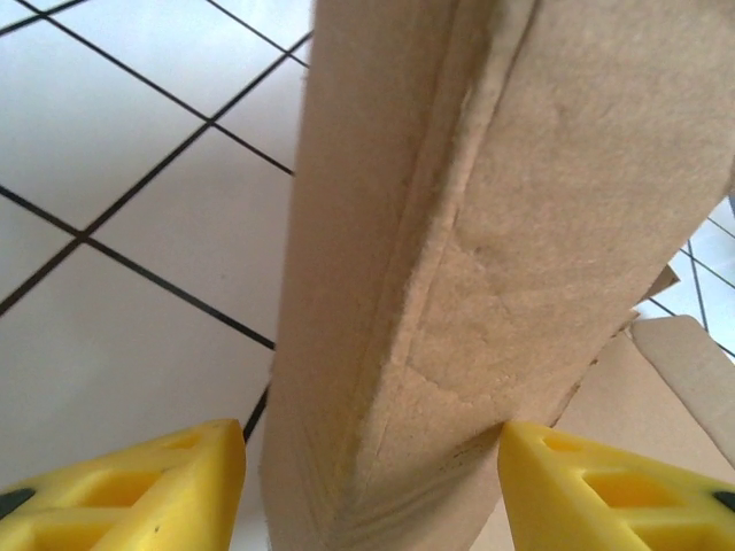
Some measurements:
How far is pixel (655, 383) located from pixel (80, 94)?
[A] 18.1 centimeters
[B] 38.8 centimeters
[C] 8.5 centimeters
[B] 38.8 centimeters
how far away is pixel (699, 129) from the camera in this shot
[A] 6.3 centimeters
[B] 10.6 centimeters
[A] 6.3 centimeters
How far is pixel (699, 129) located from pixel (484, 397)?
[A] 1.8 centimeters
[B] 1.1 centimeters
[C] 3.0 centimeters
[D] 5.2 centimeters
[D] 5.2 centimeters
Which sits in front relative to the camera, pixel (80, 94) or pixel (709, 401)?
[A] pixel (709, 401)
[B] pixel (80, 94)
[B] pixel (80, 94)
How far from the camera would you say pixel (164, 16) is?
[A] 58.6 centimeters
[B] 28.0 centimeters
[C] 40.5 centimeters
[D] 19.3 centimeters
[B] 28.0 centimeters
